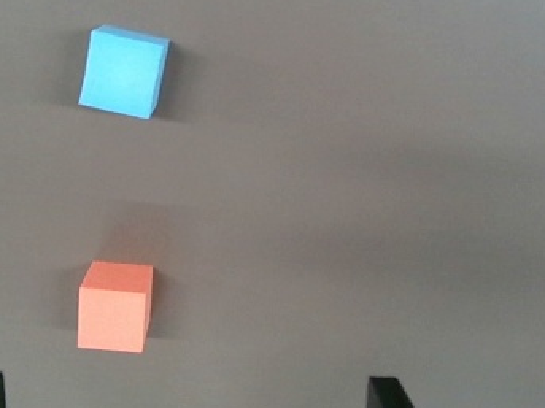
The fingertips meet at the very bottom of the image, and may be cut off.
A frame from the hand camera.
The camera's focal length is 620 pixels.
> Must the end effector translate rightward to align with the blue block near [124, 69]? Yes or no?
No
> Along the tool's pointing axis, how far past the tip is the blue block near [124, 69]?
13.7 in
